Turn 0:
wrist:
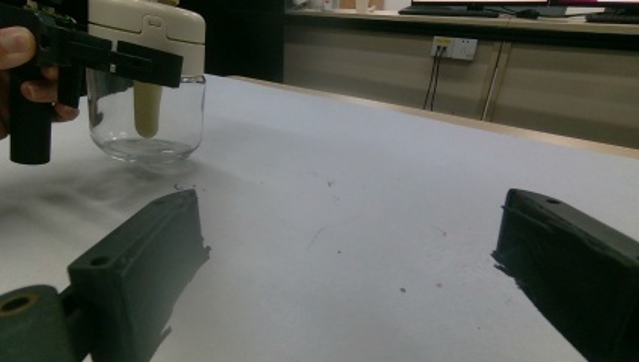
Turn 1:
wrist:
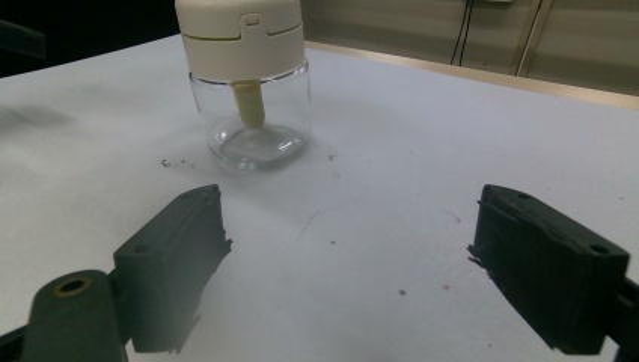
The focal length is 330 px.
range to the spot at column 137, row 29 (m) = 0.84
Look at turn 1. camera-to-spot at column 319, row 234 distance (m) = 0.19
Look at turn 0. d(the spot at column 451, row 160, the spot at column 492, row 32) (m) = 1.24
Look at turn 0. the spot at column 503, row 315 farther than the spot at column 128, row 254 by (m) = 0.11
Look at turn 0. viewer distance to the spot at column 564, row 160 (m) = 0.34
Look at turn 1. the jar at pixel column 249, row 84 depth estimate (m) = 0.21
